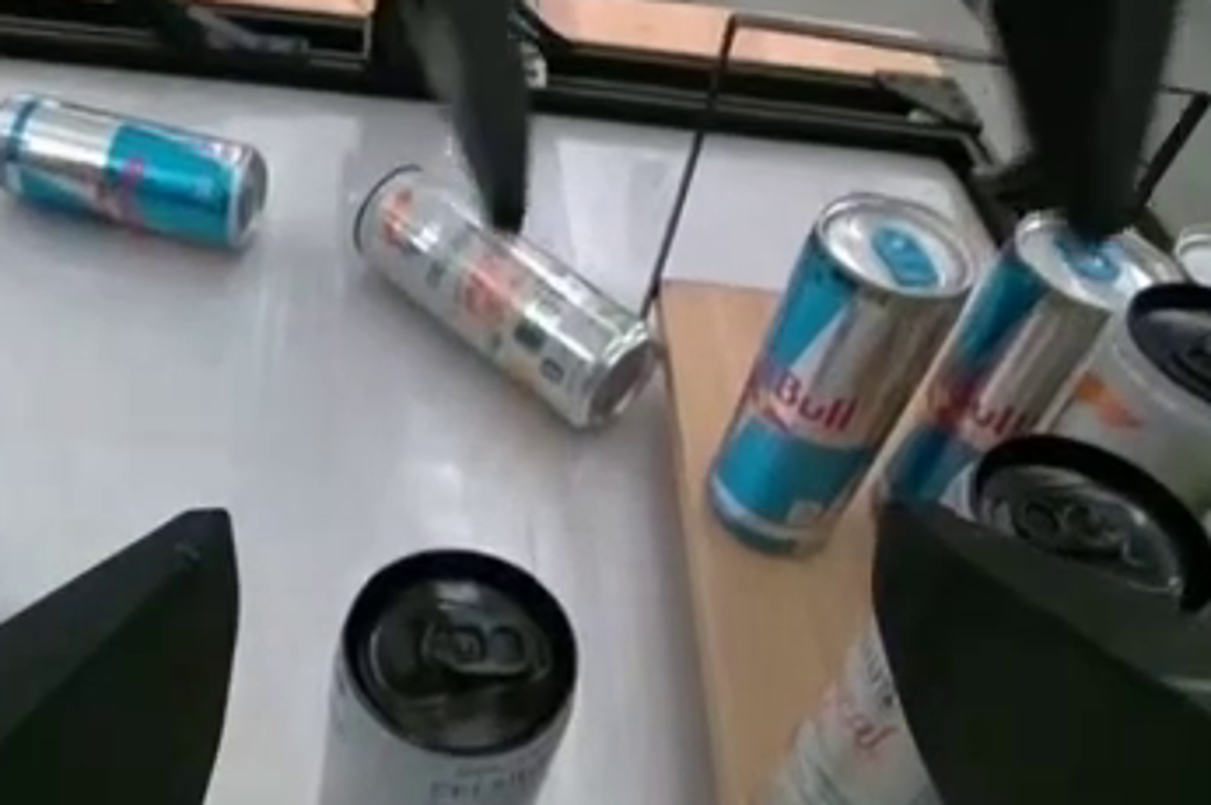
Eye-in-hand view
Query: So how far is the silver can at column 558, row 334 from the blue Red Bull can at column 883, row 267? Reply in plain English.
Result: Measured point to point, the silver can at column 558, row 334 and the blue Red Bull can at column 883, row 267 are 7.0 in apart.
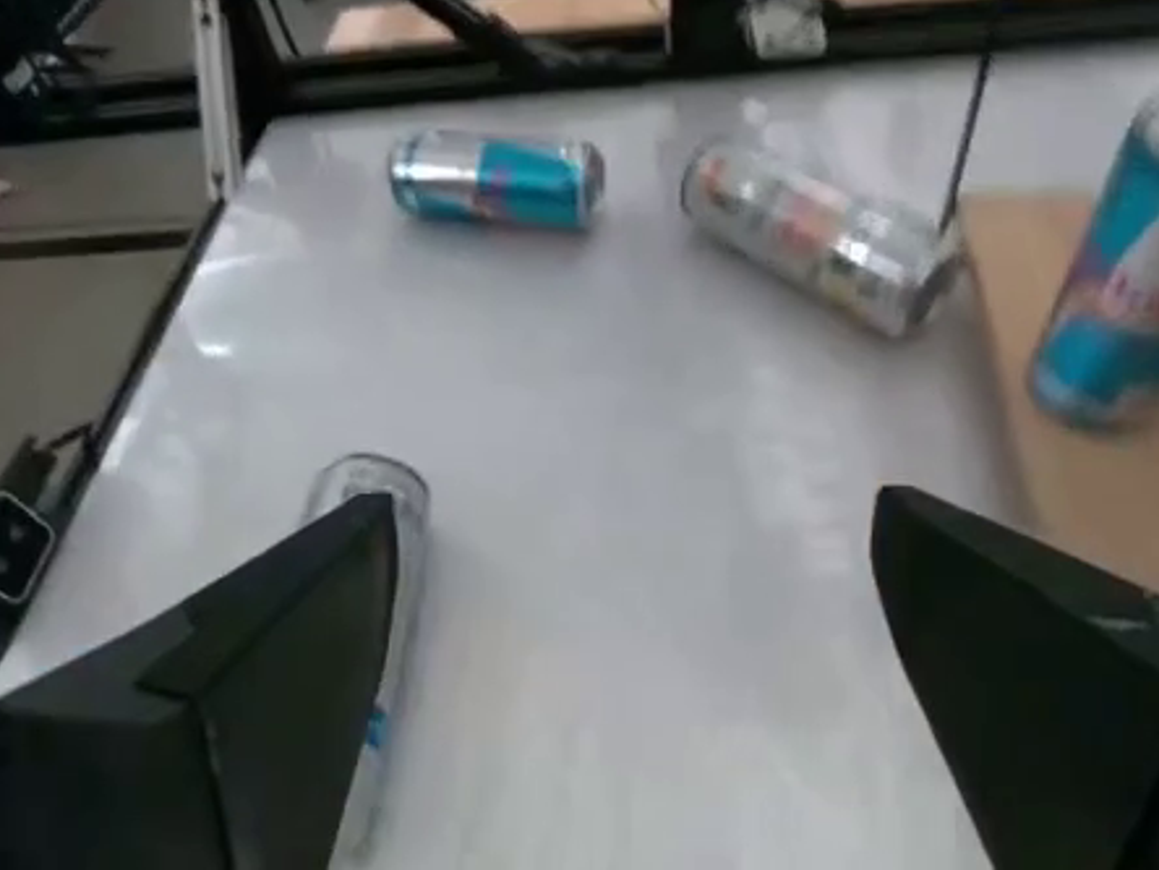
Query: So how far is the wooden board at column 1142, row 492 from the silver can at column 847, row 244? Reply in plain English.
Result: Measured point to point, the wooden board at column 1142, row 492 and the silver can at column 847, row 244 are 7.0 in apart.
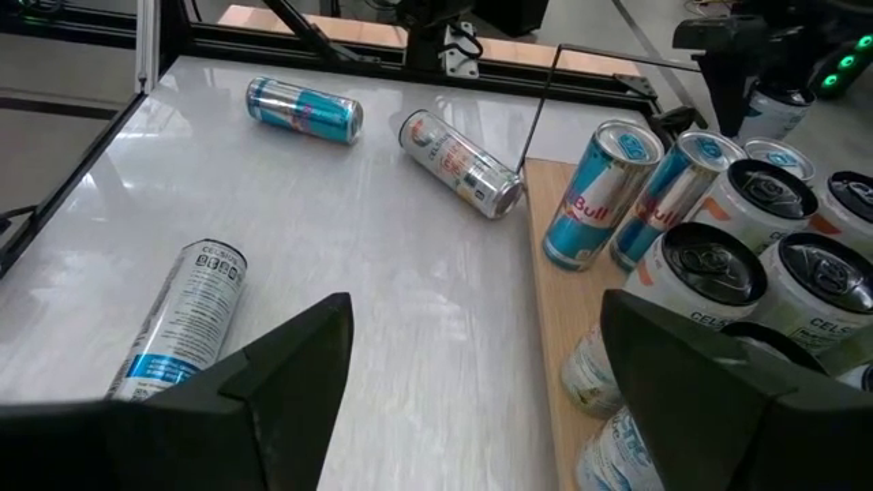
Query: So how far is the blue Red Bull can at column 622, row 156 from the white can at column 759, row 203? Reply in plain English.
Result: Measured point to point, the blue Red Bull can at column 622, row 156 and the white can at column 759, row 203 are 3.5 in apart.
